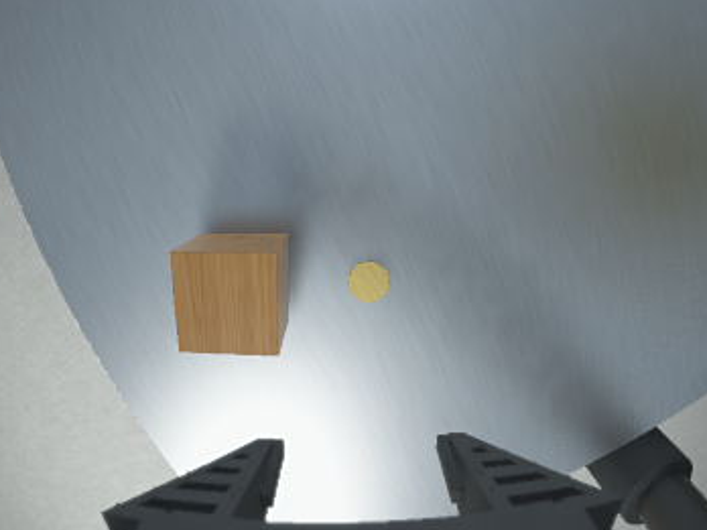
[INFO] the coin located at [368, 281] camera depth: 26 centimetres.
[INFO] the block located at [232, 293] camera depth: 21 centimetres.
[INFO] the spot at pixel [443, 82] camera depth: 24 centimetres.
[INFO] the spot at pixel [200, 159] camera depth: 24 centimetres.
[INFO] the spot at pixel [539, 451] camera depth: 31 centimetres.
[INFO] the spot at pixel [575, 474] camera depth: 116 centimetres.
